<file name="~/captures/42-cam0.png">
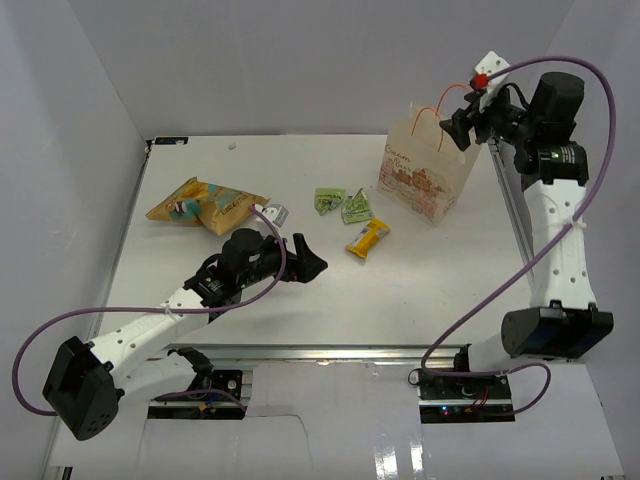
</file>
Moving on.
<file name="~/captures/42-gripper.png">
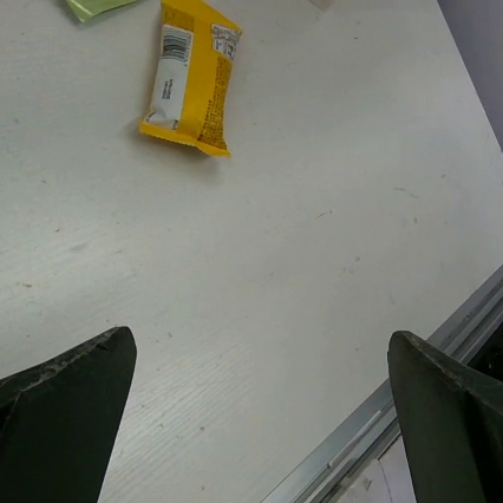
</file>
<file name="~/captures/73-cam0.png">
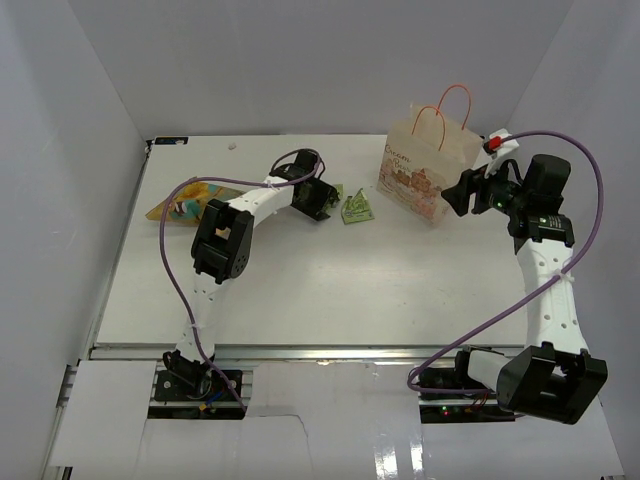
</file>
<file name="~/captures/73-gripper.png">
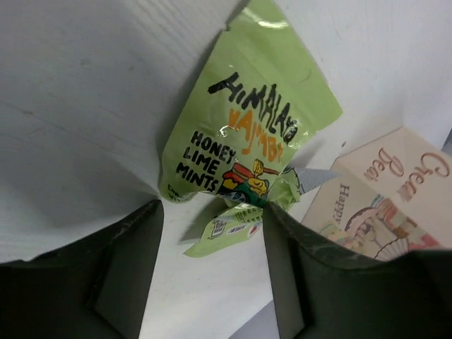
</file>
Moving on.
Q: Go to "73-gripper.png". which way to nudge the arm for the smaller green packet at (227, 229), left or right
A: Right
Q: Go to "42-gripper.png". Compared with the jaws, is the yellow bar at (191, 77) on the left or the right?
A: Left
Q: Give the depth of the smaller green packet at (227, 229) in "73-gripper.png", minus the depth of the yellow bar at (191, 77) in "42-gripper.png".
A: -10.8 cm
